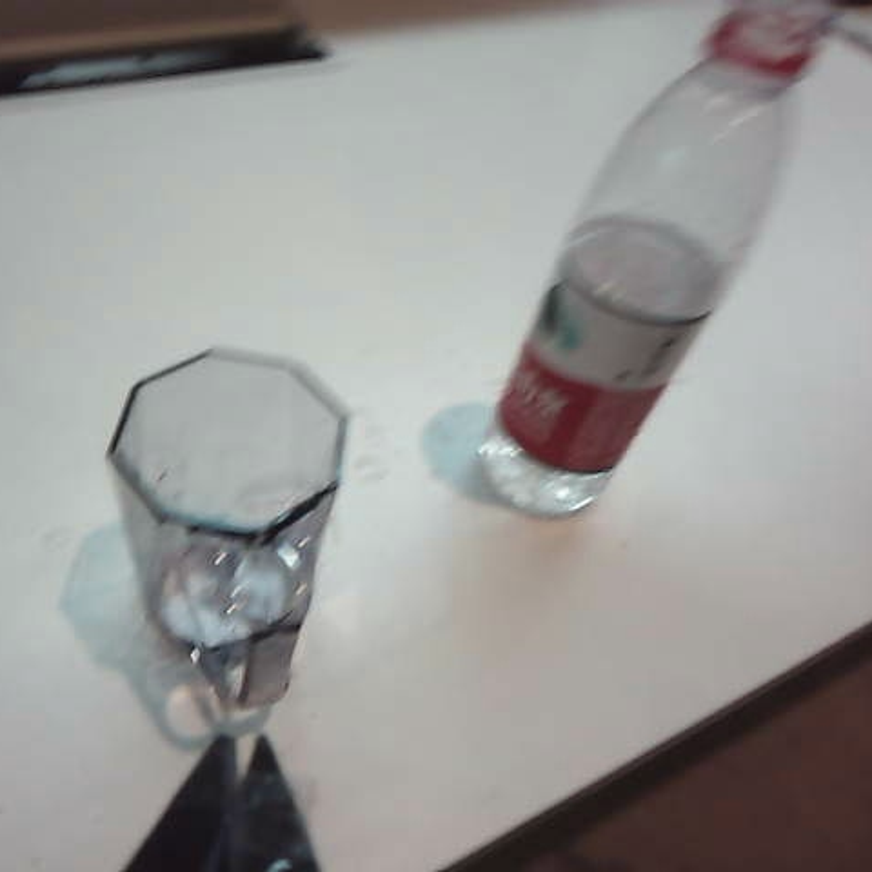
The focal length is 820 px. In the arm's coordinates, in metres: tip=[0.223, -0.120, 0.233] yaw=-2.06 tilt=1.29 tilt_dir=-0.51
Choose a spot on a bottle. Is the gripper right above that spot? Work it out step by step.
Bottle: pixel (667, 222)
Spot straight below the gripper: below the picture
Offset right in the picture ≈ 0.131 m
Offset up in the picture ≈ 0.218 m
Picture right, in the arm's axes = (cos(yaw), sin(yaw)) = (cos(-2.06), sin(-2.06)) = (-0.470, -0.883)
Picture up, in the arm's axes = (-sin(yaw), cos(yaw)) = (0.883, -0.470)
Move = offset right * picture right + offset up * picture up = 0.131 * (-0.470, -0.883) + 0.218 * (0.883, -0.470) = (0.131, -0.218) m
Target = tip + move = (0.223, -0.120) + (0.131, -0.218) = (0.354, -0.338) m
Distance to move = sqrt(0.131^2 + (-0.218)^2) = 0.254 m
Lined up (within 0.02 m)? 0.254 >= 0.02, so no
